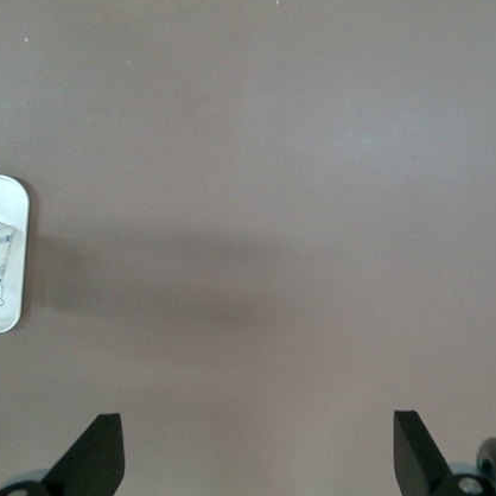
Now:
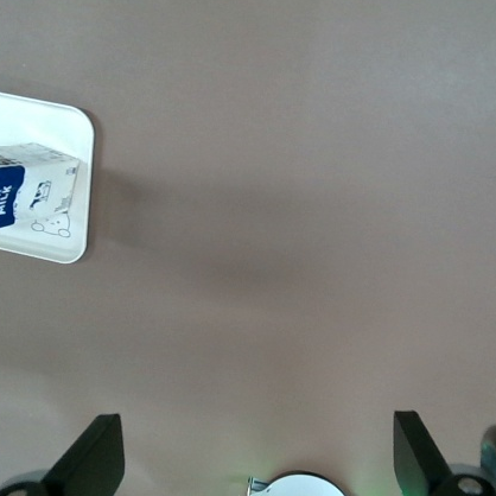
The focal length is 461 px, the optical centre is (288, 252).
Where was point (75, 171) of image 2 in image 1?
[9, 239]
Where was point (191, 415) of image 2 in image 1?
[134, 485]
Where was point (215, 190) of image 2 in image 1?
[152, 253]
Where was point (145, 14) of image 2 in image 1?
[80, 89]
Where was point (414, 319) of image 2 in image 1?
[352, 369]
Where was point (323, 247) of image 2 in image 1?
[260, 304]
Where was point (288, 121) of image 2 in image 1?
[221, 185]
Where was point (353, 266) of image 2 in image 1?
[290, 321]
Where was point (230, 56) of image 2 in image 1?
[163, 126]
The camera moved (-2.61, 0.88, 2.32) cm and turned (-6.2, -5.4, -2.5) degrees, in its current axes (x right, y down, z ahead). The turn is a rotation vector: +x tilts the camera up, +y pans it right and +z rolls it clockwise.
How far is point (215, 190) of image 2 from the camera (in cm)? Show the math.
Match in image 1: (152, 253)
Lens distortion: small
Corrected for the turn = (152, 253) rotated by (6.2, 5.4, 2.5) degrees = (199, 199)
Parallax in x = 199 - 215 = -16 px
Pixels from centre = 199 - 288 = -89 px
Depth = (focal length × move right - pixels from centre × move ahead) / parallax = (461 × (-2.61) - (-89) × 2.32) / (-16) = (-1203.21 - (-206.48)) / (-16) = -996.73 / (-16) = 62.3 cm
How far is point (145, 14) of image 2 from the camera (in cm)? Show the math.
Match in image 1: (80, 89)
Lens distortion: small
Corrected for the turn = (80, 89) rotated by (6.2, 5.4, 2.5) degrees = (131, 30)
Parallax in y = 30 - 14 = 16 px
Pixels from centre = 30 - 252 = -222 px
Depth = (focal length × move down - pixels from centre × move ahead) / parallax = (461 × 0.88 - (-222) × 2.32) / 16 = (405.68 - (-515.04)) / 16 = 920.72 / 16 = 57.5 cm
